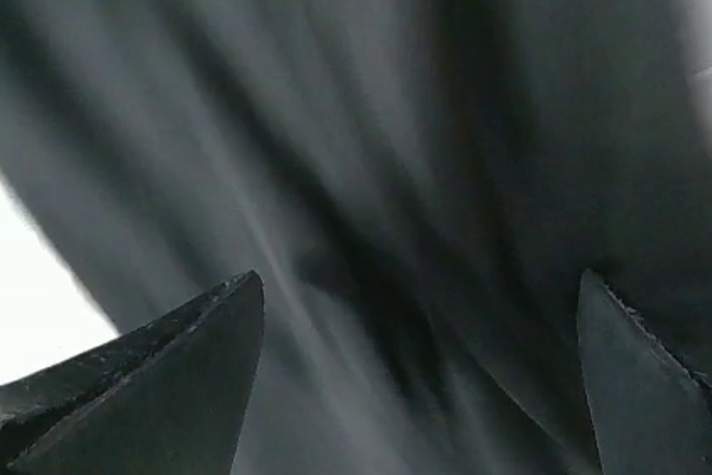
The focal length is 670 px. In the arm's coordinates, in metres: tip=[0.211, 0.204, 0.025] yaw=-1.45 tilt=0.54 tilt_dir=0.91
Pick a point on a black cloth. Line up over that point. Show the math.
Black cloth: at (357, 54)
Going straight down, the gripper lands at: (444, 257)
Offset right in the image ≈ -0.019 m
Offset up in the image ≈ 0.049 m
Image right, in the arm's axes = (cos(yaw), sin(yaw)) = (cos(-1.45), sin(-1.45)) = (0.121, -0.993)
Image up, in the arm's axes = (-sin(yaw), cos(yaw)) = (0.993, 0.121)
Move = offset right * image right + offset up * image up = -0.019 * (0.121, -0.993) + 0.049 * (0.993, 0.121) = (0.046, 0.025) m
New position = tip + move = (0.211, 0.204) + (0.046, 0.025) = (0.257, 0.229) m
Distance to move = sqrt(0.046^2 + 0.025^2) = 0.052 m
Lined up already (within 0.02 m)? 0.052 >= 0.02, so no
